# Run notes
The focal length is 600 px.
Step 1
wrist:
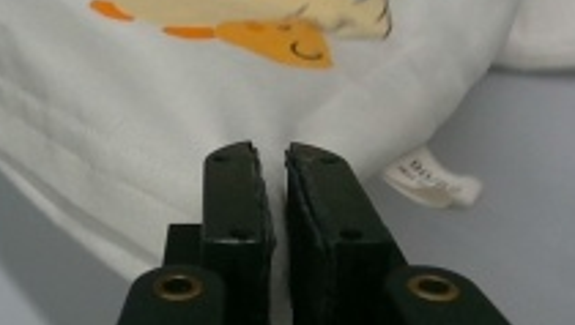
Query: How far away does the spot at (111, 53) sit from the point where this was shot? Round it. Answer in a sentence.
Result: Its depth is about 6 inches.
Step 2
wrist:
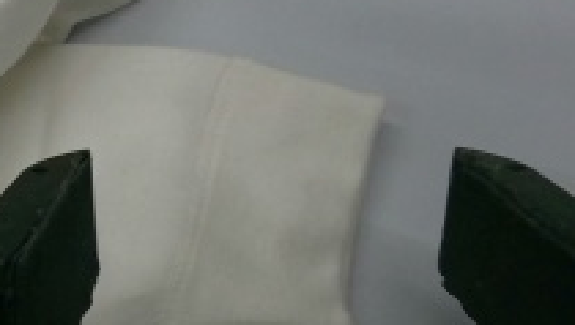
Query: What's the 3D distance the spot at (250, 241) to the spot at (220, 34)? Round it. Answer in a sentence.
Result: That's roughly 3 inches.
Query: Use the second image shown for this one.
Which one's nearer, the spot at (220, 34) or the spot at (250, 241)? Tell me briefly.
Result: Closer: the spot at (250, 241)
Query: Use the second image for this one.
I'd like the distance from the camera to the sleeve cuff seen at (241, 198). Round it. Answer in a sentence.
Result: The depth is 5 inches.
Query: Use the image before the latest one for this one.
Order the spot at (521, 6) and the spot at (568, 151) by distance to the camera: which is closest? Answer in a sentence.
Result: The spot at (568, 151) is in front.
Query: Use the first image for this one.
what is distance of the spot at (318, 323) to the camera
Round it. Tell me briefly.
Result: Looks like 3 inches.
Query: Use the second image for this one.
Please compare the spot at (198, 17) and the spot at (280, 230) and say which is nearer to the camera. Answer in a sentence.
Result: It looks like the spot at (280, 230) is nearer.
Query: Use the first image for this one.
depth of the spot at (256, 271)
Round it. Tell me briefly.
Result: Depth: 3 inches.
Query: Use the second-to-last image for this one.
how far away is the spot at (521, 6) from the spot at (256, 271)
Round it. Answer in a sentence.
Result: It comes to 9 inches.
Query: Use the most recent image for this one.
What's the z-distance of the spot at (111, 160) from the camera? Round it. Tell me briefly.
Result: 5 inches or so.
